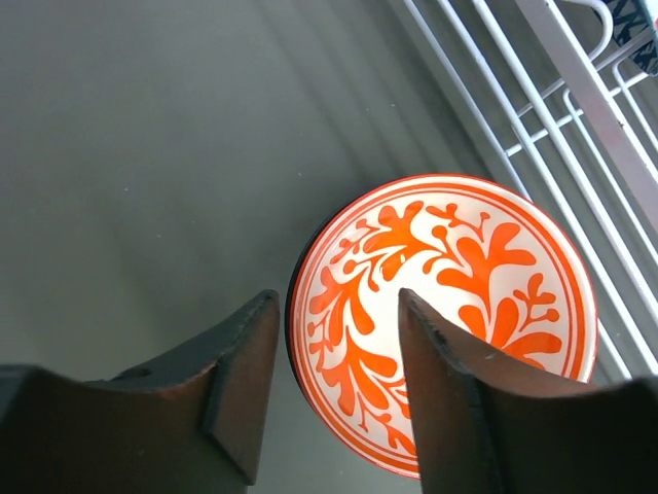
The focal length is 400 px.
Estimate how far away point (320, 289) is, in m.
0.160
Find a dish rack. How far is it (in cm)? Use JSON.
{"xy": [597, 81], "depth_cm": 11.0}
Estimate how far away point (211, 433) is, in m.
0.073
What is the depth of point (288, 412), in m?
0.216
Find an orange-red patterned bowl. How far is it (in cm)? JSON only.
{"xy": [455, 239], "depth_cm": 17.4}
